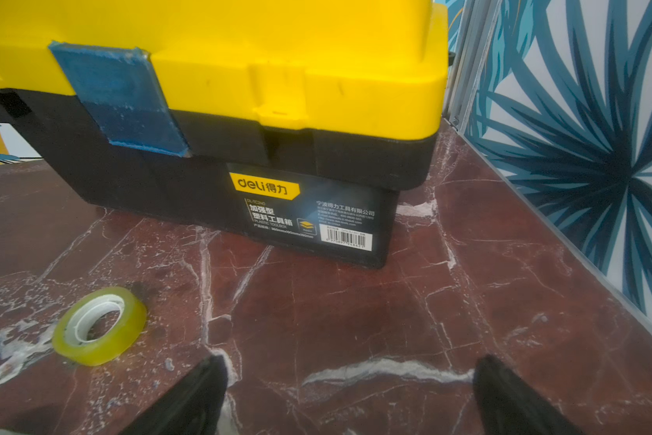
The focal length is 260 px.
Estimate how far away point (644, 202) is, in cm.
23.8
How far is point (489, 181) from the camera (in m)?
0.31
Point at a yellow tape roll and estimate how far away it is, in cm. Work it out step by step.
Position in the image: (111, 299)
Endpoints: (75, 304), (123, 351)
Size in the image = sqrt((123 - 75)^2 + (351 - 304)^2) = 67 px
Real size: about 5.1 cm
Distance from the camera = focal length * real size / size in the image = 260 * 5.1 / 67 = 19.8 cm
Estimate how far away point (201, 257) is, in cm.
24.3
